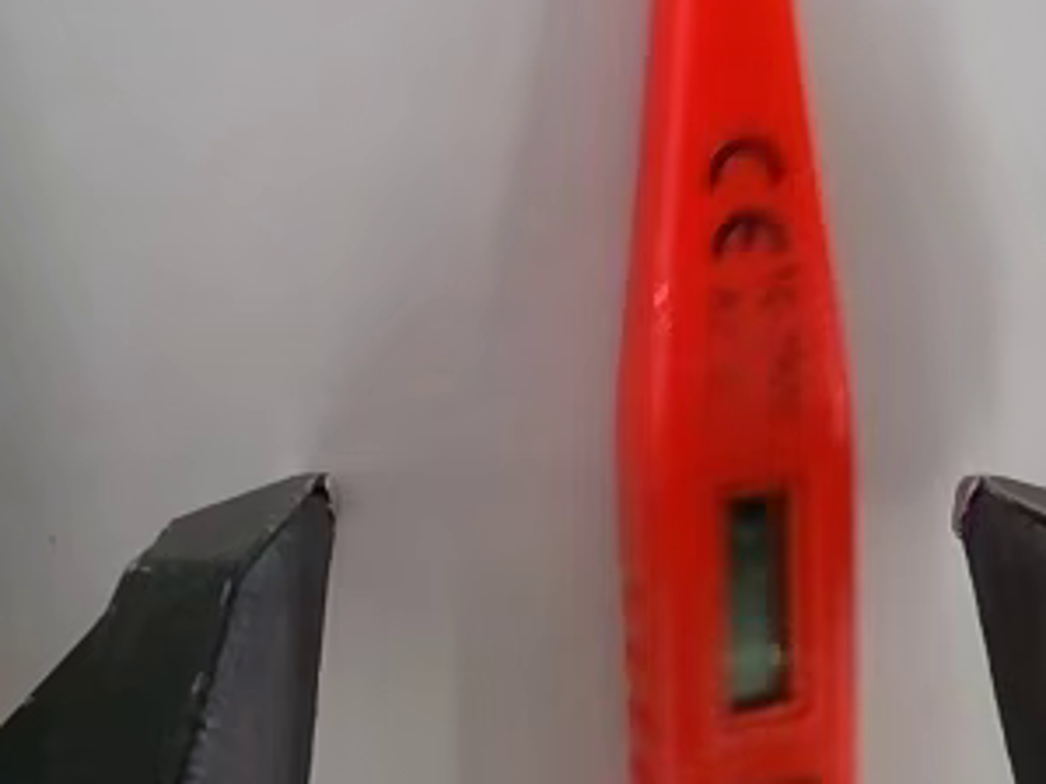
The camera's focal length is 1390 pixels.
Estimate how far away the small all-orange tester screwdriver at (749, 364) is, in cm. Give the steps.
Physical size: about 1.6 cm
Edges: (623, 366), (843, 364)
Size in pixels = sqrt((843 - 623)^2 + (366 - 364)^2) = 220 px
Depth = focal length * physical size / size in pixels = 1390 * 1.6 / 220 = 10.1 cm
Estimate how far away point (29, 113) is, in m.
0.094
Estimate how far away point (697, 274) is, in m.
0.095
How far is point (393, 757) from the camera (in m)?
0.110
